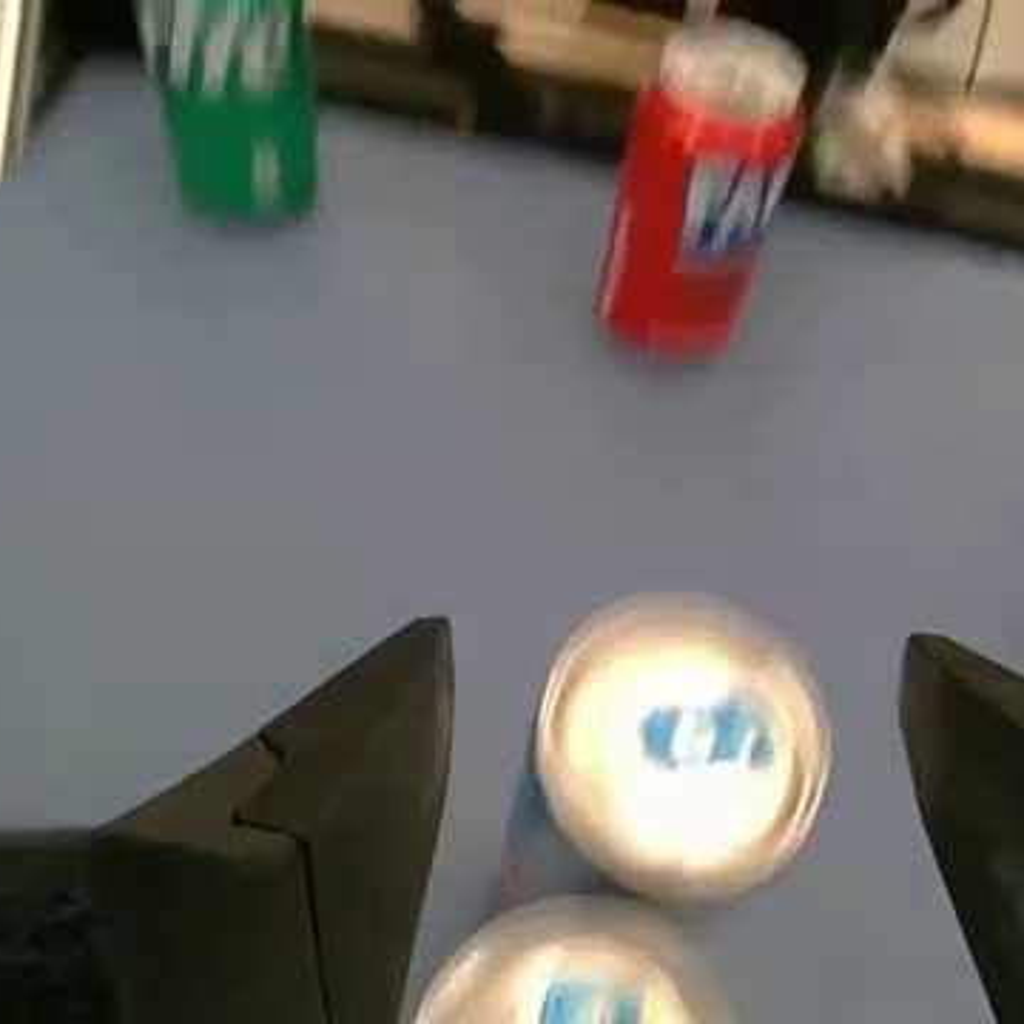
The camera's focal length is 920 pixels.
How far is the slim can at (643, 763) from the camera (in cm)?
15.6
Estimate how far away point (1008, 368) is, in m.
0.466
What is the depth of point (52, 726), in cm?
27.5
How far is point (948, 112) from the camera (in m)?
0.599
